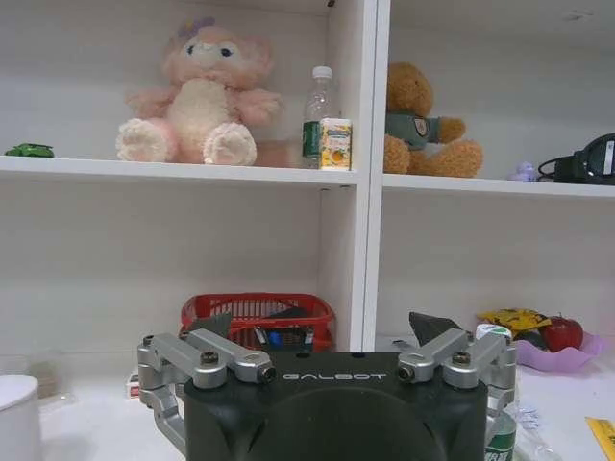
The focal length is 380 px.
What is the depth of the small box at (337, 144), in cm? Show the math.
True size ≈ 4.6 cm
Edges: (320, 144), (351, 144)
Size in pixels = 351 - 320 = 31 px
Distance = focal length · true size / size in pixels = 380 · 4.6 / 31 = 56.4 cm
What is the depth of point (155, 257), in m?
0.72
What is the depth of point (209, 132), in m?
0.58
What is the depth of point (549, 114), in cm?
84.7
